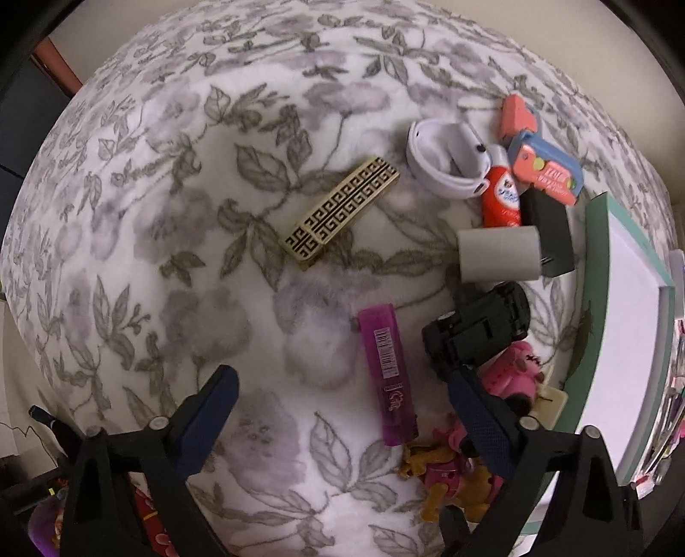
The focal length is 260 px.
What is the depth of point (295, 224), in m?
0.137
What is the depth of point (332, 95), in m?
0.165
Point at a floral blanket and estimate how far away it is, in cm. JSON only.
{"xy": [146, 269], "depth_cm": 14.9}
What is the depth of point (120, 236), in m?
0.152
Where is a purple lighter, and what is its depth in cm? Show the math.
Position in the image: (384, 352)
Edge pixels: (372, 378), (406, 371)
Span in the image = sqrt((406 - 372)^2 + (378 - 371)^2) = 35 px
Physical span: about 1.9 cm
Depth = focal length * physical span / span in the image = 260 * 1.9 / 35 = 14.1 cm
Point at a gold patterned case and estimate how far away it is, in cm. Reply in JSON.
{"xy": [376, 175], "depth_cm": 14.1}
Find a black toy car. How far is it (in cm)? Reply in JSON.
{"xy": [479, 329], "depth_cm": 11.7}
